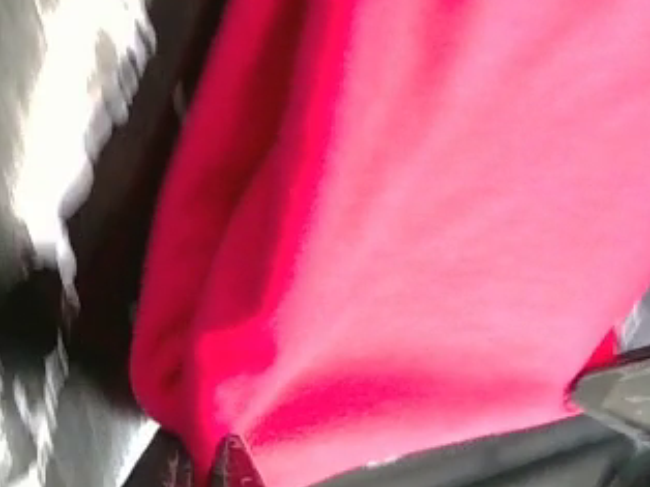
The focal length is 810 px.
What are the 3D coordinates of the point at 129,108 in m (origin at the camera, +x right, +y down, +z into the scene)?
(-0.030, -0.020, 0.122)

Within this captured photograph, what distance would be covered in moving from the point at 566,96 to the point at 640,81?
0.105 feet

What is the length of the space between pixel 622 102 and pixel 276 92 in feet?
0.37

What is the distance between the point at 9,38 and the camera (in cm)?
10.3

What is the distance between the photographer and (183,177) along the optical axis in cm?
13.1

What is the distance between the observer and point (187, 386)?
0.13 m

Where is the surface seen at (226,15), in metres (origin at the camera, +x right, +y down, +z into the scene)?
(-0.015, -0.034, 0.126)

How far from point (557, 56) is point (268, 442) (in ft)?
0.33

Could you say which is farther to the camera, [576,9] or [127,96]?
[576,9]

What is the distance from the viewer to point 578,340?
278mm

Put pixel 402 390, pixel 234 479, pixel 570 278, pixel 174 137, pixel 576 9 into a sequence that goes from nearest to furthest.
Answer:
1. pixel 234 479
2. pixel 174 137
3. pixel 576 9
4. pixel 402 390
5. pixel 570 278

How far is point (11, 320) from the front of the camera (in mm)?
123

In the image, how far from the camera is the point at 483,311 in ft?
0.71

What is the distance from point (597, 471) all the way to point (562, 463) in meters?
0.06

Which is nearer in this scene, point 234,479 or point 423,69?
point 234,479

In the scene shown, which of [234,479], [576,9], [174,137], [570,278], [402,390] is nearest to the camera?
[234,479]

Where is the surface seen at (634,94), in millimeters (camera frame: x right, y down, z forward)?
(74, -35, 213)

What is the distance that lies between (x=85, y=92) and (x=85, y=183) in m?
0.01

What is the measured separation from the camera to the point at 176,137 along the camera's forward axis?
13.1 cm

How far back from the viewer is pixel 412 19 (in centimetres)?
14.2

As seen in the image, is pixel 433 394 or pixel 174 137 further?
pixel 433 394

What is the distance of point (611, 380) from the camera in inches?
11.62

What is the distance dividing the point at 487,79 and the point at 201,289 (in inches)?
2.83
